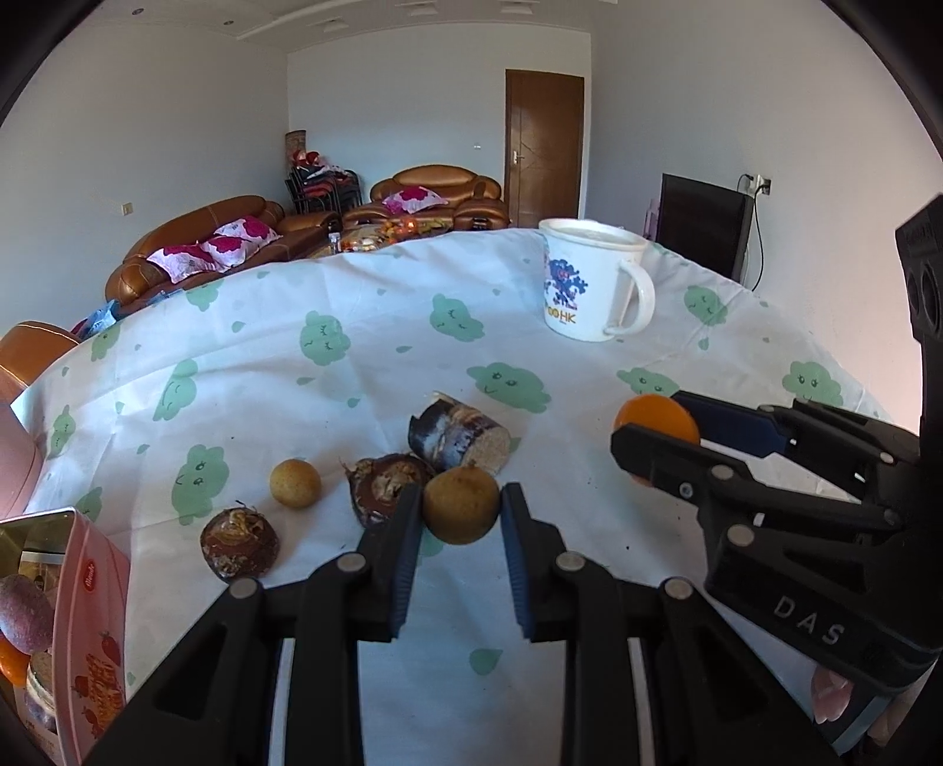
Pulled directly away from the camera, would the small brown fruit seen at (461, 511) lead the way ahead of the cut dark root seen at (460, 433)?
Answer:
no
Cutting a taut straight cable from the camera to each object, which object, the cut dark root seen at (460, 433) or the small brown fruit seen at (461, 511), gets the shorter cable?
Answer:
the small brown fruit
